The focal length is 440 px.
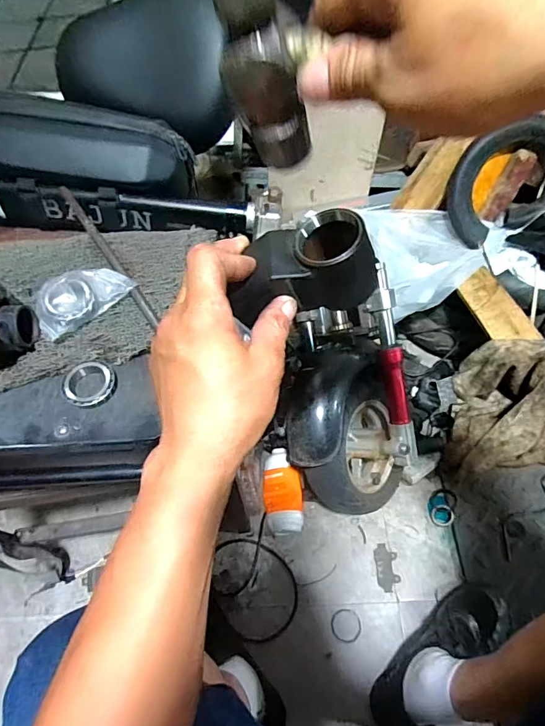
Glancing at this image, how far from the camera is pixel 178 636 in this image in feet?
0.80

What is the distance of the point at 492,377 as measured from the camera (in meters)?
0.79

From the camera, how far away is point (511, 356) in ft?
2.48

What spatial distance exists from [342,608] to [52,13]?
2.37 m

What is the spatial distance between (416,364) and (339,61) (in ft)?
2.77

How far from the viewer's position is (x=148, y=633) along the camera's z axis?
233 millimetres

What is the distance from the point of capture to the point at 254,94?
0.809ft

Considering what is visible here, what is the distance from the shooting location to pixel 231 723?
34.2 cm

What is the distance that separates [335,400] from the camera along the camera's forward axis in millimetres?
706

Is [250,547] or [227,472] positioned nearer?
[227,472]

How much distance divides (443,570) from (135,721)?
71.9 cm

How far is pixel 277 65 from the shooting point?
0.23m

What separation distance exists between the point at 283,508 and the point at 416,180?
29.05 inches

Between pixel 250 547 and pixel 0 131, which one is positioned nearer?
pixel 0 131

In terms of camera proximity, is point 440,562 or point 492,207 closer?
point 440,562

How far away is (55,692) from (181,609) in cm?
8.1

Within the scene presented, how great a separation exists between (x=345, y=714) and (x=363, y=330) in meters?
0.63

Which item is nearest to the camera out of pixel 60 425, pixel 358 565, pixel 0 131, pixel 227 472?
pixel 227 472

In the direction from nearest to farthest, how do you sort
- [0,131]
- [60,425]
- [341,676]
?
[60,425] < [0,131] < [341,676]

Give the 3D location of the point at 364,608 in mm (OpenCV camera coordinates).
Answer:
(164, 436, 760)

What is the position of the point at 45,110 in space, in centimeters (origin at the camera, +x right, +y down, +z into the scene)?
(-30.5, -33.7, 60.7)

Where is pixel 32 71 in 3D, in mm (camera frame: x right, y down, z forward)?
(-812, -979, 1534)

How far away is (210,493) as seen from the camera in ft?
0.85
